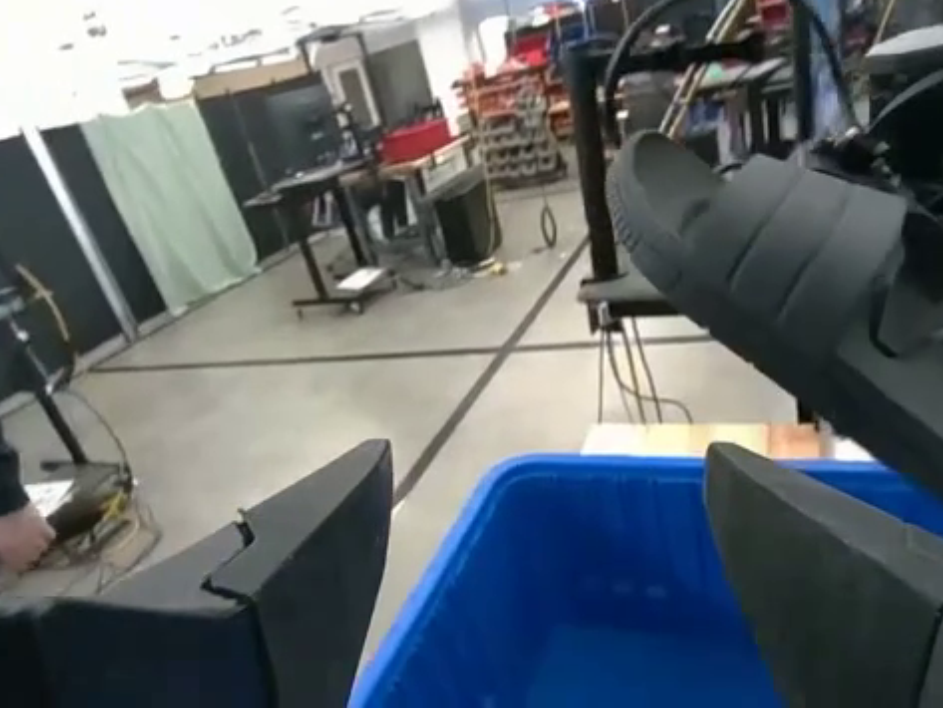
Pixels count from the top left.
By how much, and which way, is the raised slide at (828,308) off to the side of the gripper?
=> Best guess: 11.8 cm right.
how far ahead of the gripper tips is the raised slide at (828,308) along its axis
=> Around 14.2 cm to go.
